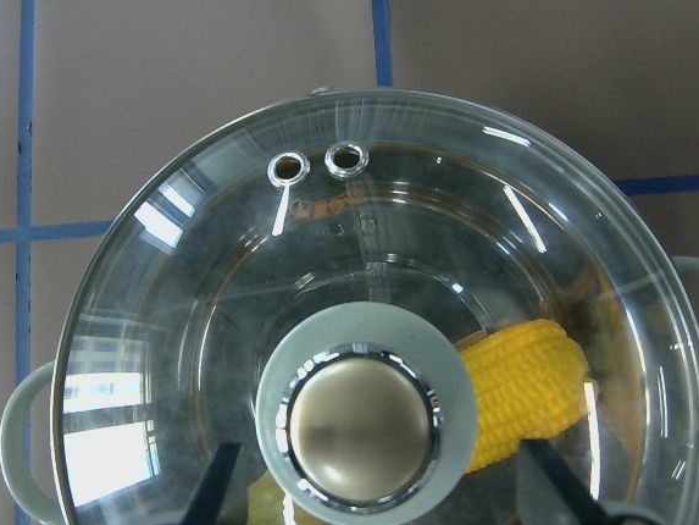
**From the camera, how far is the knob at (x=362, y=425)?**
15.1 centimetres

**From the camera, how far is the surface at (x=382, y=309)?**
17.2 centimetres

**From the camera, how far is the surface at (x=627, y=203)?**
20.5 centimetres

